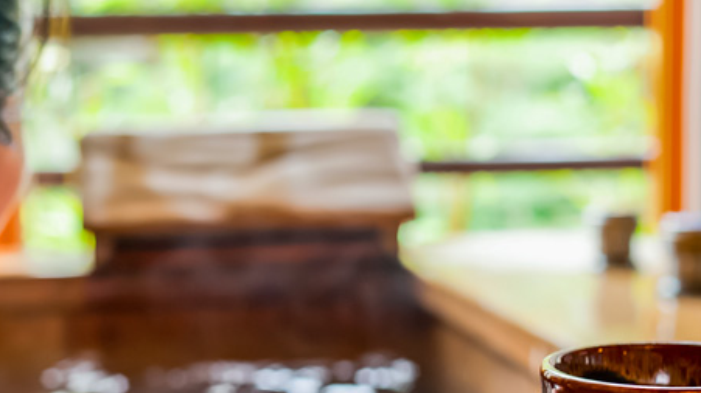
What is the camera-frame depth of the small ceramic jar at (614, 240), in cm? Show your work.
Edges: (616, 212), (616, 267)
Real span across the line of sight: about 11.3 cm
Span in pixels = 267 - 212 = 55 px
Focal length: about 1140 px
Distance from the camera = focal length * real span / span in pixels = 1140 * 11.3 / 55 = 234.2 cm
